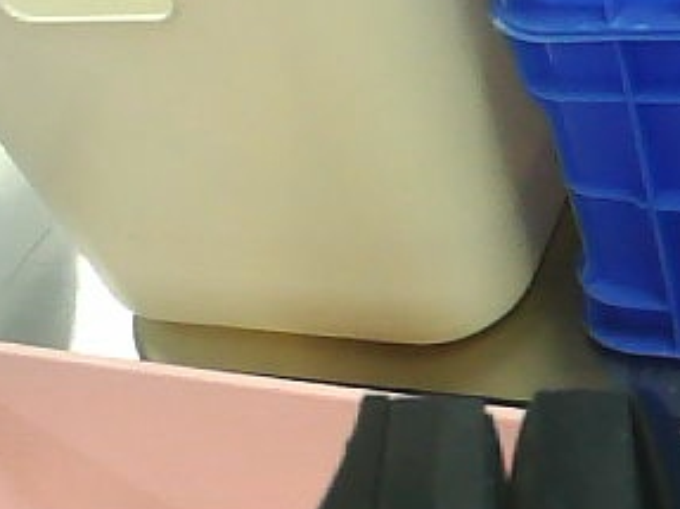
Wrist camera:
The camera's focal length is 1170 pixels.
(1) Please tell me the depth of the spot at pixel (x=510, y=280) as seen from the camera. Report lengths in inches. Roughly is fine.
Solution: 20 in.
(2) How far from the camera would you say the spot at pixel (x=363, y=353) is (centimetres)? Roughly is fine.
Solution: 54 cm.
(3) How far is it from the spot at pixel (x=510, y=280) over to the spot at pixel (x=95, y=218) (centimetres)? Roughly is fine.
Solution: 18 cm.
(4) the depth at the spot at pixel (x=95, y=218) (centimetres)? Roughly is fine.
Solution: 54 cm.
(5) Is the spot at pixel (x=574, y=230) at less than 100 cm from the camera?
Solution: Yes.
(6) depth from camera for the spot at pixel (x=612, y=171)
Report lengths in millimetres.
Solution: 423 mm.
